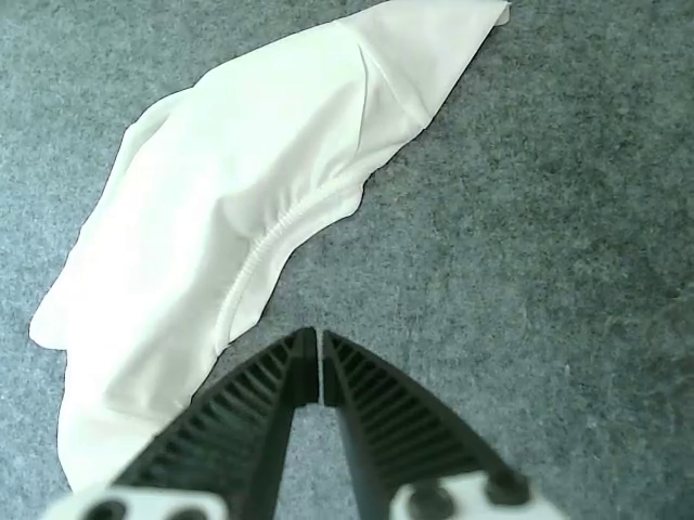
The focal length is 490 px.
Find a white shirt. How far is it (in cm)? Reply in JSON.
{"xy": [238, 218], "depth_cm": 27.7}
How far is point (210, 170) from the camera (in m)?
0.268
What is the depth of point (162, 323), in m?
0.276
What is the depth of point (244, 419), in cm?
9.6
